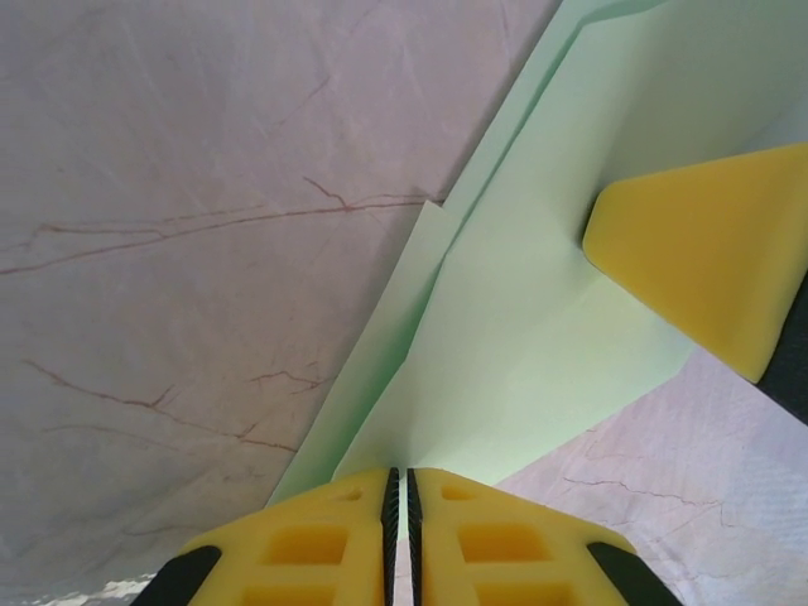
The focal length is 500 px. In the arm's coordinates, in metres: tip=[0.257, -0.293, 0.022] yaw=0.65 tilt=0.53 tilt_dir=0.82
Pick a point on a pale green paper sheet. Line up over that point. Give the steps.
Pale green paper sheet: at (530, 328)
Where the gripper would land: (387, 476)
Error right in the image ~ 0.032 m
Error up in the image ~ 0.024 m
Image right, in the arm's axes = (cos(yaw), sin(yaw)) = (cos(0.65), sin(0.65)) = (0.796, 0.605)
Image up, in the arm's axes = (-sin(yaw), cos(yaw)) = (-0.605, 0.796)
Move = error right * image right + error up * image up = 0.032 * (0.796, 0.605) + 0.024 * (-0.605, 0.796) = (0.011, 0.038) m
New position = tip + move = (0.257, -0.293) + (0.011, 0.038) = (0.268, -0.255) m
Length of the move = sqrt(0.011**2 + 0.038**2) = 0.040 m
Lined up already (within 0.02 m)? 0.040 >= 0.02, so no
